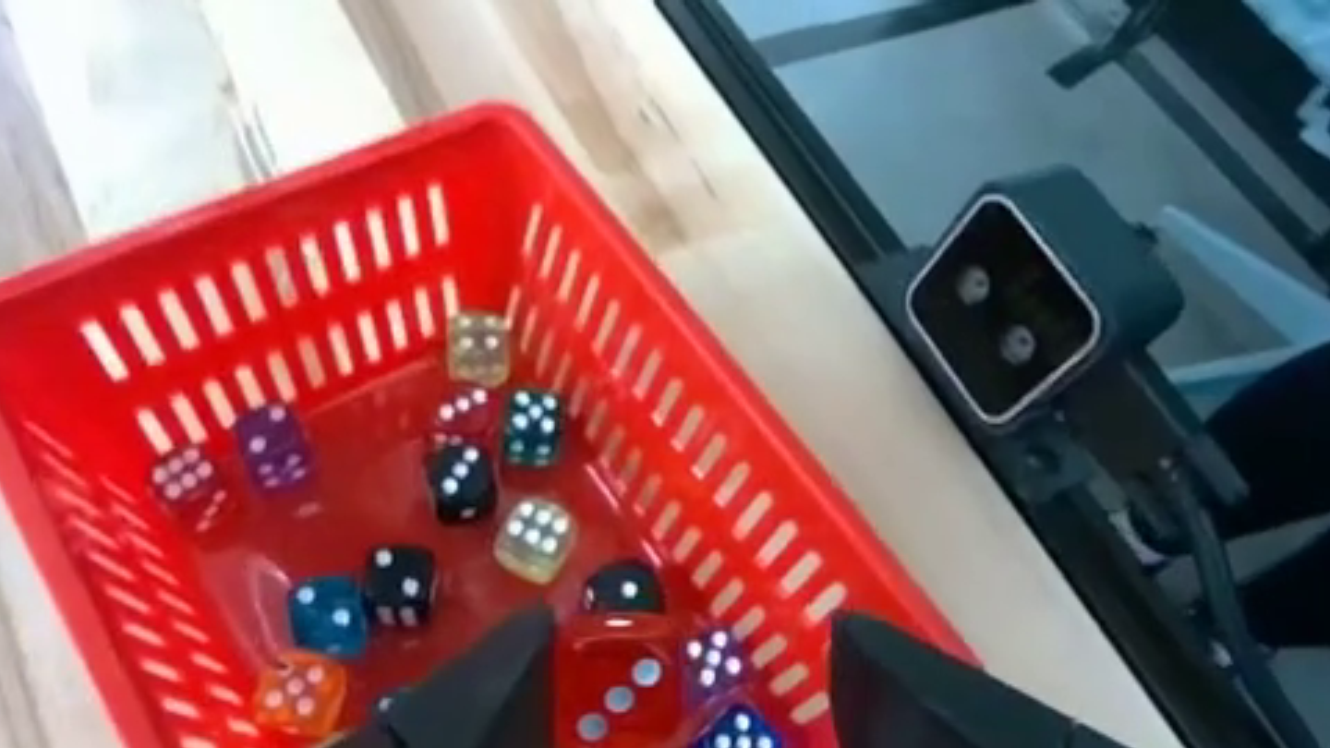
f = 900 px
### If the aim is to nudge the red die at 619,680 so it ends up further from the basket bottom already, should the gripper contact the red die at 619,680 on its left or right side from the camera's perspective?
left

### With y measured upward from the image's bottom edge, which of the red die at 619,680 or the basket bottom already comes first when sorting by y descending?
the basket bottom already

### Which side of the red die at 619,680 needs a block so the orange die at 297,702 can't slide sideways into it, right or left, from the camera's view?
left

